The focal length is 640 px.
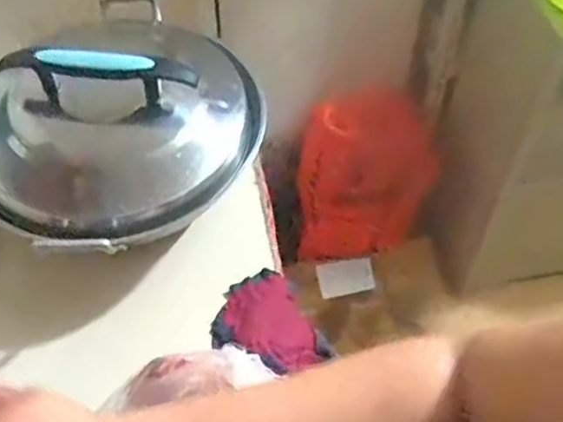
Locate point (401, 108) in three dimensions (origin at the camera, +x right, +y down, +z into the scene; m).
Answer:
(0.282, -0.240, 1.534)

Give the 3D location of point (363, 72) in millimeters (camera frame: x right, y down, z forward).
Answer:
(221, -375, 1761)

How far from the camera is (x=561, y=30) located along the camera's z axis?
3.987 feet

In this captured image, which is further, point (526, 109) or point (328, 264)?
point (328, 264)

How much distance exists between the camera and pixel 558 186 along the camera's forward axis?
161.2 cm

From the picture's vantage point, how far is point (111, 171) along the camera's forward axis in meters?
0.806

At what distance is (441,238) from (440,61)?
49.0 centimetres

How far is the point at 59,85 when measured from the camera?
0.732 metres

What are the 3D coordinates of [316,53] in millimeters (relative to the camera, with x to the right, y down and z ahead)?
(92, -422, 1740)

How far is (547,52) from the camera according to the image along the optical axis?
4.185 feet

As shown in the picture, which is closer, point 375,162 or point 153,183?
point 153,183

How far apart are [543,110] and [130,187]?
1.004 meters

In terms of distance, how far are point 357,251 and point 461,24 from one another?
667 millimetres

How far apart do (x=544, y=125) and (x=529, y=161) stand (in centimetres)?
12.0

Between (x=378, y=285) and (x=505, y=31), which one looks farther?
(x=378, y=285)

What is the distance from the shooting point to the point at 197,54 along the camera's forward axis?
0.816m

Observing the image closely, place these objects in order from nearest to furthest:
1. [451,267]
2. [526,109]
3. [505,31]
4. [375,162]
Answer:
[505,31] < [526,109] < [375,162] < [451,267]

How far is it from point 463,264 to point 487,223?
147mm

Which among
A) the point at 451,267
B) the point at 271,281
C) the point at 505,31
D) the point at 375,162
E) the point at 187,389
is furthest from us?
the point at 451,267

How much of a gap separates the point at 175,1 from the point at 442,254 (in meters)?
0.973

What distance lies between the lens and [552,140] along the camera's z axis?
59.19 inches

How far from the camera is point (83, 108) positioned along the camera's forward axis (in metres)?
0.752

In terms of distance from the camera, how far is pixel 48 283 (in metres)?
0.774
